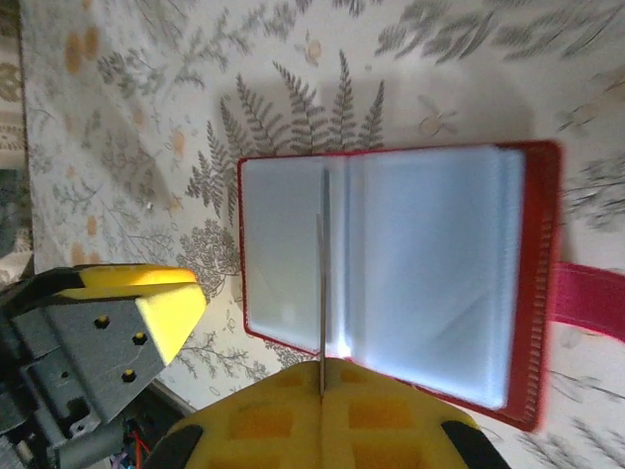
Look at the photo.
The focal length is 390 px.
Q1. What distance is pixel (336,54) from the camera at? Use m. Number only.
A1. 0.181

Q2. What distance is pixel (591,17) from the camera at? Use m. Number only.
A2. 0.120

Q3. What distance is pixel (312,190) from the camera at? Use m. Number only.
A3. 0.180

